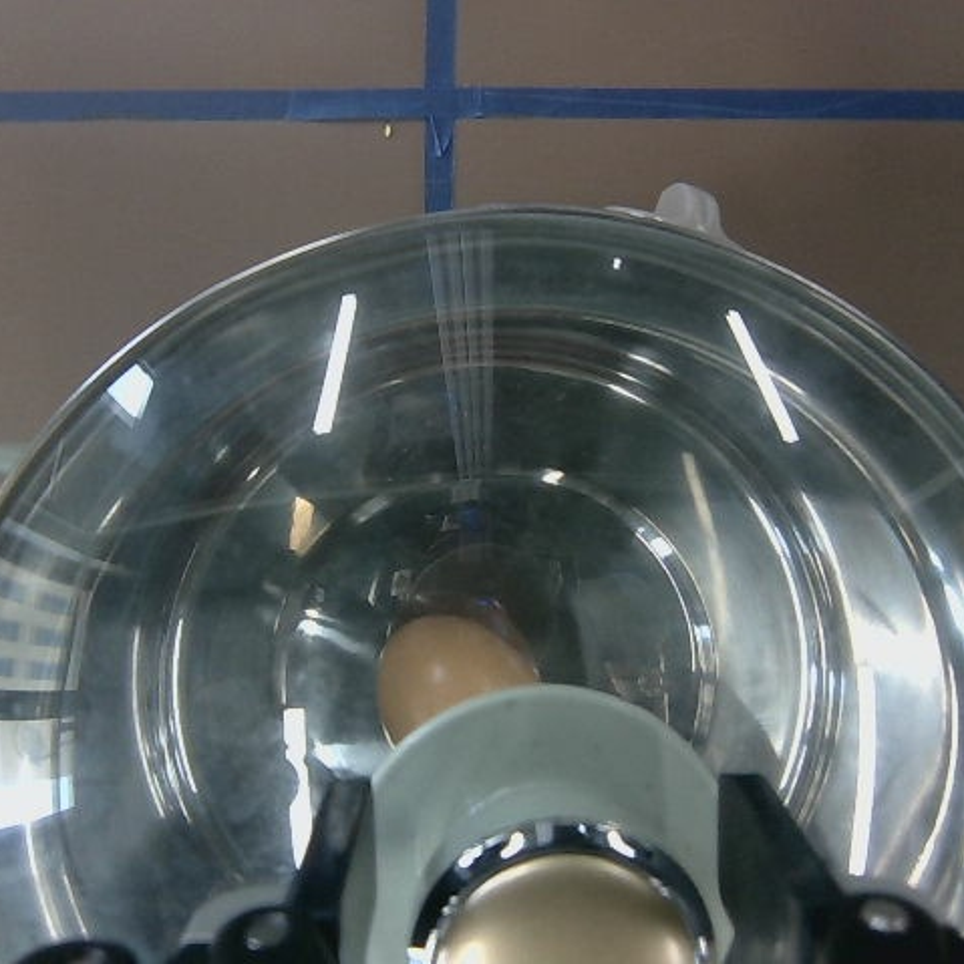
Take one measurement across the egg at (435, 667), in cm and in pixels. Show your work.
Physical span ≈ 4.0 cm
Edge pixels: (377, 693), (503, 638)
Span in the image = sqrt((503 - 377)^2 + (693 - 638)^2) = 137 px
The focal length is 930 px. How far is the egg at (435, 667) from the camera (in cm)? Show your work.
Depth = focal length * physical span / span in the image = 930 * 4.0 / 137 = 27.2 cm
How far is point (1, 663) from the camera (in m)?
0.192
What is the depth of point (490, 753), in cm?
16.1
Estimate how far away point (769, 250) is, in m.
0.319
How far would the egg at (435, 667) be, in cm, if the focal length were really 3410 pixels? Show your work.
Depth = focal length * physical span / span in the image = 3410 * 4.0 / 137 = 99.6 cm
